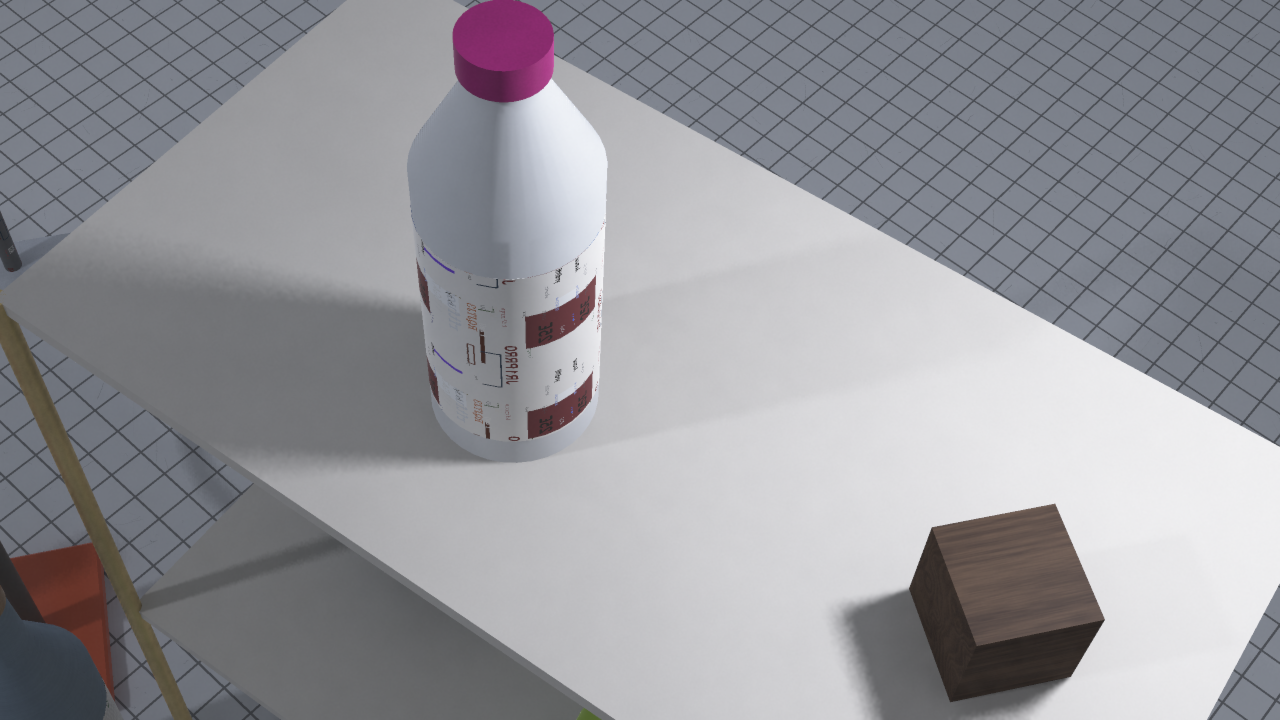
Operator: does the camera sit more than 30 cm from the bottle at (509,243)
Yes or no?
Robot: Yes.
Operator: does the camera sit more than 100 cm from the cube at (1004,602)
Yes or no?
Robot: No.
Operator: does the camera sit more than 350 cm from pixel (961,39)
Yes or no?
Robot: No.
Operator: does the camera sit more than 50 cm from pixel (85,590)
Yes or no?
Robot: Yes.
